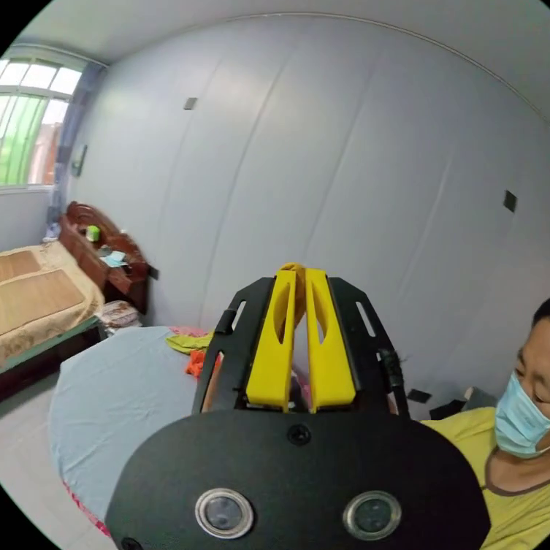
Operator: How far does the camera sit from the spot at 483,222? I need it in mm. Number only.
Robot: 741
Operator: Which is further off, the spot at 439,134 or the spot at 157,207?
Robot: spot at 157,207
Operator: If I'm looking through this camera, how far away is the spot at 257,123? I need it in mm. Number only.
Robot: 1028
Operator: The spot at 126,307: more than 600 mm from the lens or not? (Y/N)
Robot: Y
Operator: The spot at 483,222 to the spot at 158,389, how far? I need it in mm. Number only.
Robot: 1879
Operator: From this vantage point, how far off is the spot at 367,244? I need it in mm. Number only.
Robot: 999
